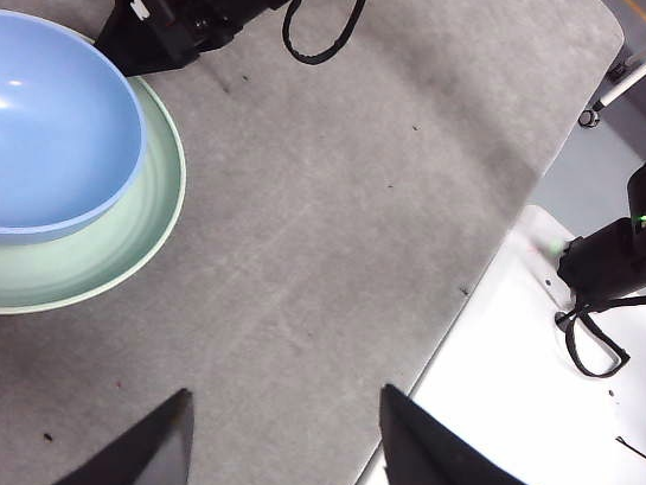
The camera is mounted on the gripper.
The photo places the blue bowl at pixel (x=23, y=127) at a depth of 317 mm.
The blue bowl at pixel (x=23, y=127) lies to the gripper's left.
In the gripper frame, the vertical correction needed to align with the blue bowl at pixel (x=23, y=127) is 40 mm up.
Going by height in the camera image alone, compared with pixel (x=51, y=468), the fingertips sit higher.
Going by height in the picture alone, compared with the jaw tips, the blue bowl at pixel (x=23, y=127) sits higher.
